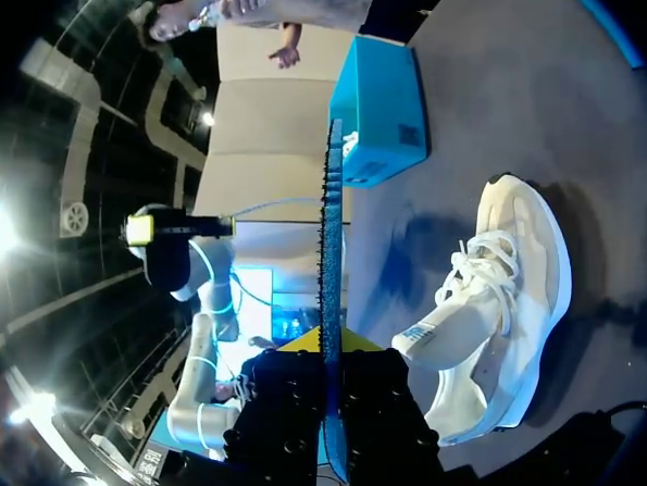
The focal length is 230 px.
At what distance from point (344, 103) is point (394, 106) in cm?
37.4

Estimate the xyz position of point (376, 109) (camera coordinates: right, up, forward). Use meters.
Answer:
(0.096, 0.246, 0.360)

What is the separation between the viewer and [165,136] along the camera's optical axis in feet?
12.351

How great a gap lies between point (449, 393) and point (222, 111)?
249.7 cm

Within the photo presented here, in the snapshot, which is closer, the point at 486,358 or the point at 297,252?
the point at 486,358

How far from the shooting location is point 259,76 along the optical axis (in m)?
1.807

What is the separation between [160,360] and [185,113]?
5.887 metres

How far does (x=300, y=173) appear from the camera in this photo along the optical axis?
6.345 feet

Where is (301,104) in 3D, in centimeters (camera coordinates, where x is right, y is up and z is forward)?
(-22.1, 133.4, 192.0)

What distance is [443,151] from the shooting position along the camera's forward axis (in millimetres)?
331

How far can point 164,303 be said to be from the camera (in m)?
4.356

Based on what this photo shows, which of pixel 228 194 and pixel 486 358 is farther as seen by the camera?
pixel 228 194

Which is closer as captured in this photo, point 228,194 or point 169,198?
point 228,194

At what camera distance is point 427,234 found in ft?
1.291

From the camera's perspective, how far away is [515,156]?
181 millimetres

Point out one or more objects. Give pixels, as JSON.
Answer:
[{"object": "insole", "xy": [330, 247]}]

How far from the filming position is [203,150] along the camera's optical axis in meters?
4.942

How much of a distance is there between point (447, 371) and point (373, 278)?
0.496 meters
